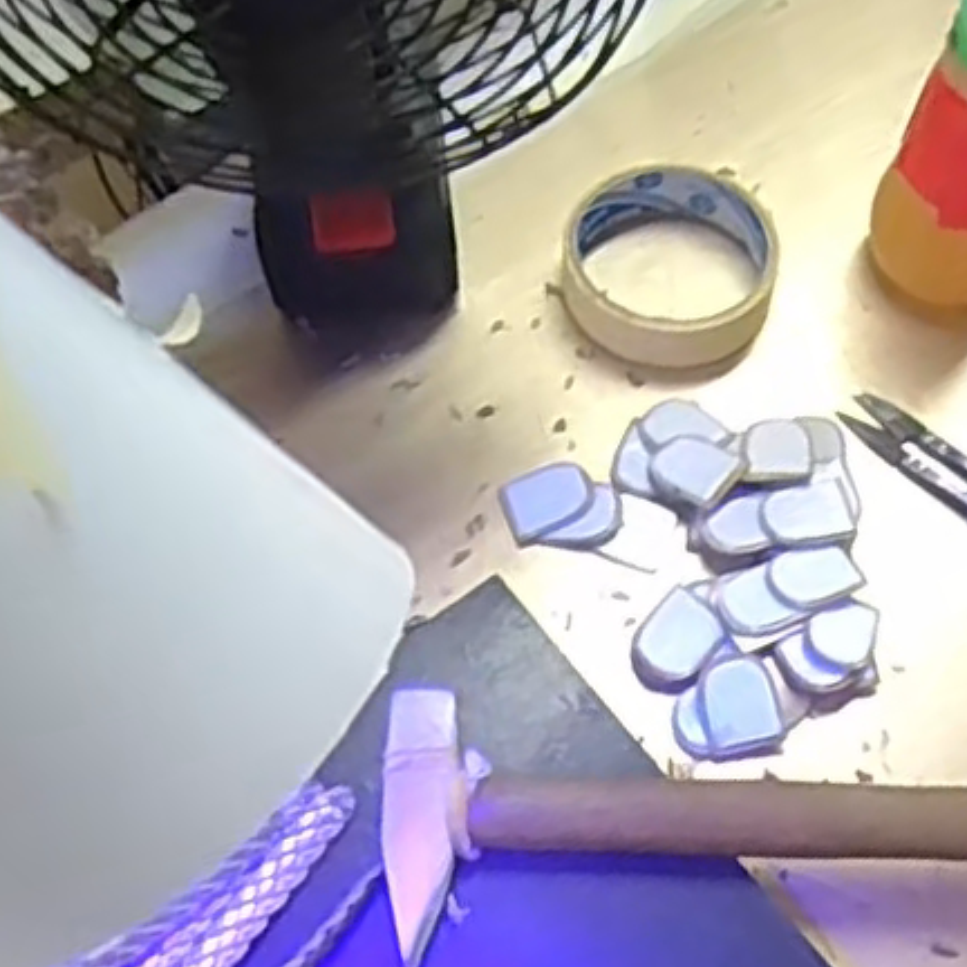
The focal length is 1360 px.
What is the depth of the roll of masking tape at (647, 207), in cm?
54.9
